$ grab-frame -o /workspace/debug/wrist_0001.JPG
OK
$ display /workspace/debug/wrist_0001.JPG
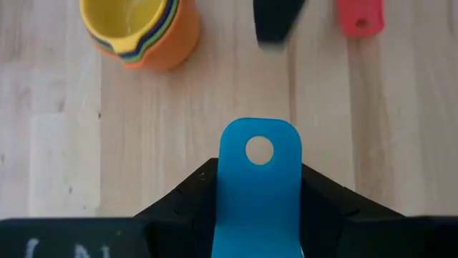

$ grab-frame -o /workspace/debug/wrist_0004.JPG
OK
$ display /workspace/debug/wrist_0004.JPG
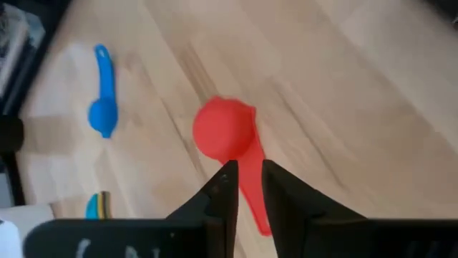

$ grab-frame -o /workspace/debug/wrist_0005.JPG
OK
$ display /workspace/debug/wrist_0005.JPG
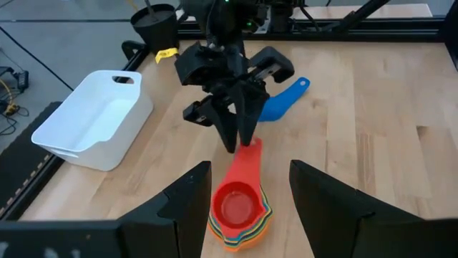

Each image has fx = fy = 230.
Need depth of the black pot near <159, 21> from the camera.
Roughly 581 mm.
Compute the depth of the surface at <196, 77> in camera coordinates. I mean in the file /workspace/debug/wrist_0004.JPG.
Roughly 254 mm.
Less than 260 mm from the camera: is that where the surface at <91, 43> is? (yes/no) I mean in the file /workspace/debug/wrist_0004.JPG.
No.
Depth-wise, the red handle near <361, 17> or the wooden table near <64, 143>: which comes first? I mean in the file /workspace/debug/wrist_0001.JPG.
The red handle.
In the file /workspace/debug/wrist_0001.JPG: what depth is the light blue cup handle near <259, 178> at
Roughly 85 mm.
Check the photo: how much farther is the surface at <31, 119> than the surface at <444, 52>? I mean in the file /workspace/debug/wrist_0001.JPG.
Roughly 85 mm.
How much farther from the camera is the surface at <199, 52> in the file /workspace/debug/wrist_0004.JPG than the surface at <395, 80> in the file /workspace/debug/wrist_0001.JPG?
79 mm.
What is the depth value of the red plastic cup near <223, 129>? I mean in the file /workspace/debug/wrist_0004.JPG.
Roughly 199 mm.
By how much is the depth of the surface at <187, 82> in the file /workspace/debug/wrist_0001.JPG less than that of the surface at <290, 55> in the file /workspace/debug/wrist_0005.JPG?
349 mm.
